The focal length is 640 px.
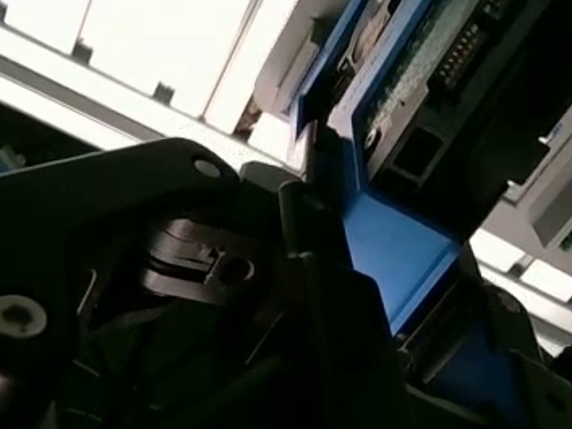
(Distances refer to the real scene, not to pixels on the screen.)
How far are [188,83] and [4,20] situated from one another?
0.085m

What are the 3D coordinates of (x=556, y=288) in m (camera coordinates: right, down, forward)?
(0.145, 0.040, 0.336)

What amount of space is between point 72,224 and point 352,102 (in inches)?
3.71

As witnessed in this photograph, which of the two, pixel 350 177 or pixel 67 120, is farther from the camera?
pixel 67 120

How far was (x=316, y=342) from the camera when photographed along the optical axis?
81 mm

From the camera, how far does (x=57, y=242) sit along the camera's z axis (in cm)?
8.2

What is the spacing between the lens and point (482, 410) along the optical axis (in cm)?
9.9

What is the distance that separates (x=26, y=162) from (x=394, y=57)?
4.020 ft

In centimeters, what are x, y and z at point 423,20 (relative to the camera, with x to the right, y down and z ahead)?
(3.2, -4.4, 14.7)

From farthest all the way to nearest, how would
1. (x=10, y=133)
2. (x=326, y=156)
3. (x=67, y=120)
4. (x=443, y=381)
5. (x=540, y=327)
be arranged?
(x=10, y=133) → (x=540, y=327) → (x=67, y=120) → (x=326, y=156) → (x=443, y=381)

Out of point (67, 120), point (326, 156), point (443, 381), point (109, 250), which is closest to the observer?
point (109, 250)

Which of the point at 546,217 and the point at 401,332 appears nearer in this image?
the point at 401,332

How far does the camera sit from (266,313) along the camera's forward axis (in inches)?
3.96

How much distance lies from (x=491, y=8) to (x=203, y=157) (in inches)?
2.29

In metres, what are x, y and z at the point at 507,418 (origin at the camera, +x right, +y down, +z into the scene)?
(0.033, 0.030, 0.092)

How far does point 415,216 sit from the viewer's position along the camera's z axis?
0.408ft

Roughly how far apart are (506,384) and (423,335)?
0.116 feet

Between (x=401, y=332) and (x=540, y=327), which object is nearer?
(x=401, y=332)

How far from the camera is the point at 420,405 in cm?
8.9

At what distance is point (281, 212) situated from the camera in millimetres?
118

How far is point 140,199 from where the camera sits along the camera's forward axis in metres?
0.098

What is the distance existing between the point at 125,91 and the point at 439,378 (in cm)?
22.8

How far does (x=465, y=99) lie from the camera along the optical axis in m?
0.117
